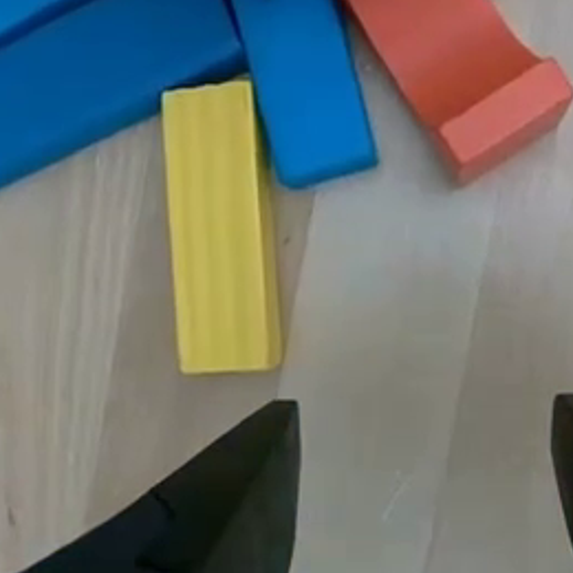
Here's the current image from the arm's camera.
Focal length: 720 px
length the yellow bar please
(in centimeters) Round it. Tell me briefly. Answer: Estimated 7 centimeters.
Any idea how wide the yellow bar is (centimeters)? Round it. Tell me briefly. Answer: Roughly 3 centimeters.
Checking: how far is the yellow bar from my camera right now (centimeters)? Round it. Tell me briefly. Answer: Roughly 18 centimeters from the viewpoint.
